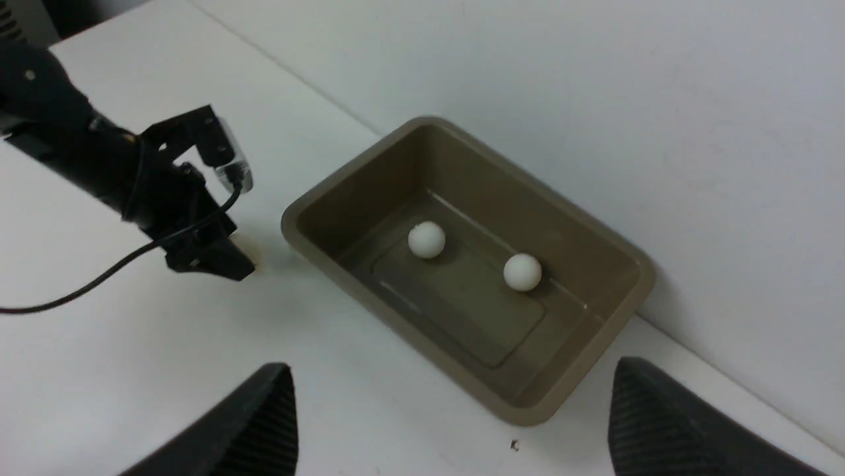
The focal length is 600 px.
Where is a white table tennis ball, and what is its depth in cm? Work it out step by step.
Location: (426, 237)
Edges: (410, 248), (443, 232)
Size in pixels = √((443 - 410)² + (248 - 232)²) = 37 px
True size ≈ 4.1 cm
Distance from the camera = focal length × true size / size in pixels = 600 × 4.1 / 37 = 66.5 cm
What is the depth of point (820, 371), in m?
0.545
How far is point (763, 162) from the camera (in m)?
0.452
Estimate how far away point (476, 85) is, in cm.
59.9
